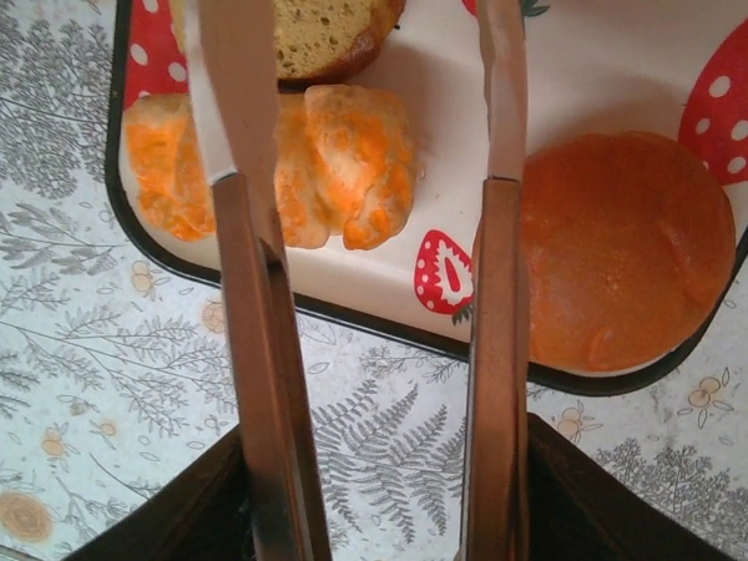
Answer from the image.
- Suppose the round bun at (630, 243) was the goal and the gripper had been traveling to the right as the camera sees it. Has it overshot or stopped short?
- Stopped short
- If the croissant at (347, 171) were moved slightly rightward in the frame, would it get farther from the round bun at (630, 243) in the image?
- No
